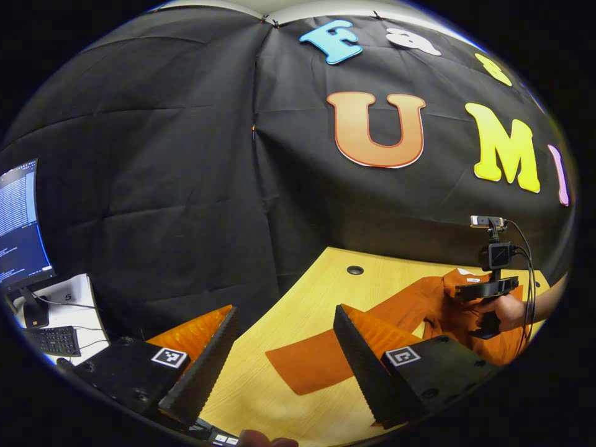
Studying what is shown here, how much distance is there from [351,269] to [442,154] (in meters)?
0.473

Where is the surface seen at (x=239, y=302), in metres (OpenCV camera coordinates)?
(-0.213, 0.327, 0.653)

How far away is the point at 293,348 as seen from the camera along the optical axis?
0.283 metres

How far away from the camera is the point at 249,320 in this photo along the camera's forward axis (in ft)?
2.243

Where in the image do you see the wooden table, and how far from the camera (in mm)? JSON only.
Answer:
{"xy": [327, 280], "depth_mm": 502}

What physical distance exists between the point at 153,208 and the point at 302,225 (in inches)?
19.32

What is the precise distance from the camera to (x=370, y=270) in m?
0.536

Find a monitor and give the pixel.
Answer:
[13, 223]

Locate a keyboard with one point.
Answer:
(55,339)

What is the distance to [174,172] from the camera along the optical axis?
47.8cm

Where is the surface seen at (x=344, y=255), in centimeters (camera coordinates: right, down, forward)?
(15.5, 11.9, 63.4)

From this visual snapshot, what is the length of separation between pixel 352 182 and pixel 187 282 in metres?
0.626

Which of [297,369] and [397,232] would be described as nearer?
[297,369]

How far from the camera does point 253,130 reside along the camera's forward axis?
0.609 meters

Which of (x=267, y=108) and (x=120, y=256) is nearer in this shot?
(x=120, y=256)

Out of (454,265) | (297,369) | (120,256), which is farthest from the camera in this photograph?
(454,265)

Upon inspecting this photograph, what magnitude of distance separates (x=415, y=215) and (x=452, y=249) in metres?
0.195

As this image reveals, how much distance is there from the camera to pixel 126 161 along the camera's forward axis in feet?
1.239

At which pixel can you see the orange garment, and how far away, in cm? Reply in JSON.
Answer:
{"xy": [421, 303], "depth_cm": 36.1}

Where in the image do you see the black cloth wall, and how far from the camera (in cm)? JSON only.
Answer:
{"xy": [173, 185], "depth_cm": 48.5}

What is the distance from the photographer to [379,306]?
0.381 meters

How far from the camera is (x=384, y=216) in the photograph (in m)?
0.555
